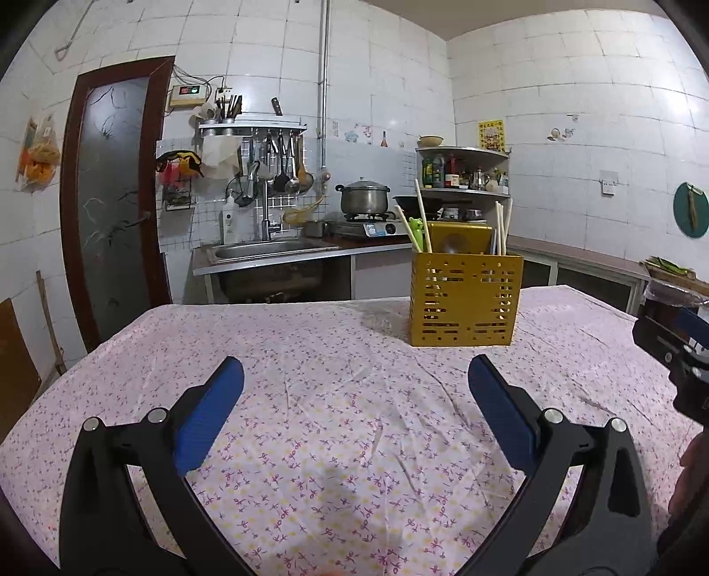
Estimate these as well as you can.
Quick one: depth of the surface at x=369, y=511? 13.5 cm
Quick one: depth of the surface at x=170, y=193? 97.6 cm
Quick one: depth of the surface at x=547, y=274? 119.8 cm
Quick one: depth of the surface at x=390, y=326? 41.7 cm
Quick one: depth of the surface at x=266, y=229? 132.3 cm
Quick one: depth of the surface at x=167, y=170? 103.3 cm
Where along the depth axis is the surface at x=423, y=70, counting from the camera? 175.4 cm
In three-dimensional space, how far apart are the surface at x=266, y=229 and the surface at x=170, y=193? 52.6 cm
